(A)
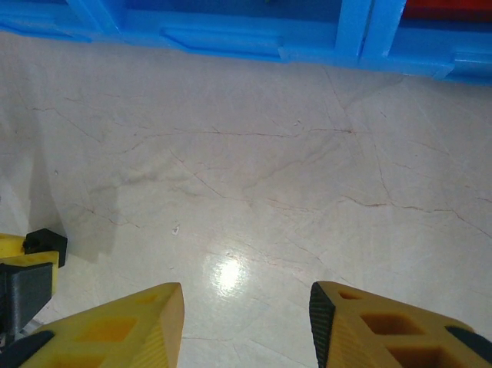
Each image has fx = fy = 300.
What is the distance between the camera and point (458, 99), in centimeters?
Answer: 18.4 cm
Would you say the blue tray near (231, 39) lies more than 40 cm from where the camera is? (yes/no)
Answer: no
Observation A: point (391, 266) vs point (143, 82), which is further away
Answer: point (143, 82)
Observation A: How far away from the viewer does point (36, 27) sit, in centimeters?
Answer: 22.3 cm
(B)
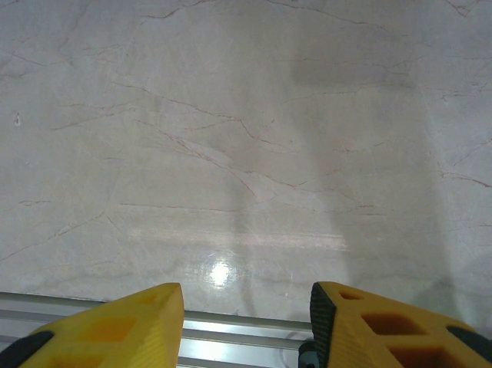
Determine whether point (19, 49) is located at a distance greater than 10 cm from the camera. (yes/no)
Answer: yes
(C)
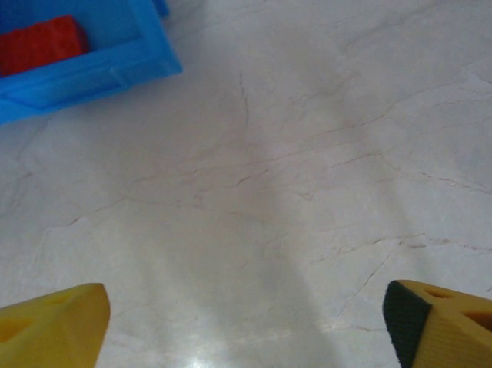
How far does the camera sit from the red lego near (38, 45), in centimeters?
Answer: 22.4 cm
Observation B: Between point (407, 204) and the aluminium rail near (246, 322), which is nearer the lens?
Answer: point (407, 204)
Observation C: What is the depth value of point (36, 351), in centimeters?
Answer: 6.2 cm
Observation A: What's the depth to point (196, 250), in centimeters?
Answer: 25.6 cm
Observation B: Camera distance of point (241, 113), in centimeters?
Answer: 21.7 cm
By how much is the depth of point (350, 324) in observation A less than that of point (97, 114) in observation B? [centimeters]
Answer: 17.3 cm
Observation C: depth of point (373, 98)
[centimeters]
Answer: 23.4 cm
